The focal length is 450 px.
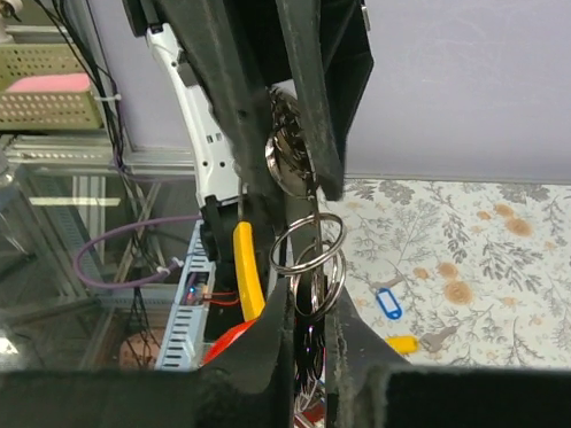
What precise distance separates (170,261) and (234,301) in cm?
12.3

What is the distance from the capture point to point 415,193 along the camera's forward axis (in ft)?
2.413

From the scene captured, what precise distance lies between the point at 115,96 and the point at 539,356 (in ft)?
2.381

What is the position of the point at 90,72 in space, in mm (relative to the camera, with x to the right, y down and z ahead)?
(-303, -220, 728)

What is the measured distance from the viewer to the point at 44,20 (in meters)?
1.168

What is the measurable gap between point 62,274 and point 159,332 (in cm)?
17.9

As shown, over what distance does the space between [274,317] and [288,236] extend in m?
0.034

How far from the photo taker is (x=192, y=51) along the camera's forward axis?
0.129m

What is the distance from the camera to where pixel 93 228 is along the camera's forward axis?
69.9 cm

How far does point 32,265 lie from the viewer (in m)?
0.641

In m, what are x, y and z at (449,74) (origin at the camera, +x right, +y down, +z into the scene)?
(0.262, -0.223, 0.708)

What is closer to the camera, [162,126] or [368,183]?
[368,183]

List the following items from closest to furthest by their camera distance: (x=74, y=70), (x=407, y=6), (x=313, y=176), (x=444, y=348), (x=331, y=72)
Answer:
(x=313, y=176) → (x=331, y=72) → (x=444, y=348) → (x=407, y=6) → (x=74, y=70)

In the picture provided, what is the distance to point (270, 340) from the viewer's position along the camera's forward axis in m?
0.092

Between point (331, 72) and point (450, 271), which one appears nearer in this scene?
point (331, 72)

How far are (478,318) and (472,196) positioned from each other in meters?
0.250

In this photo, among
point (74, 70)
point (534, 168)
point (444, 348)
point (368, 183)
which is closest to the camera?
point (444, 348)

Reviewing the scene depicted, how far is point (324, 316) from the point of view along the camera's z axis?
0.367ft

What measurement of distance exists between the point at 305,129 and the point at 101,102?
0.722 metres

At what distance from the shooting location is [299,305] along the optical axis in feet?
0.399

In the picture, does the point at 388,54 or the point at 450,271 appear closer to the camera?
the point at 450,271

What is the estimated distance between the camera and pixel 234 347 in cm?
9.0

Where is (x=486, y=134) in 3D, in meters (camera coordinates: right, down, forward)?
(0.354, -0.140, 0.775)
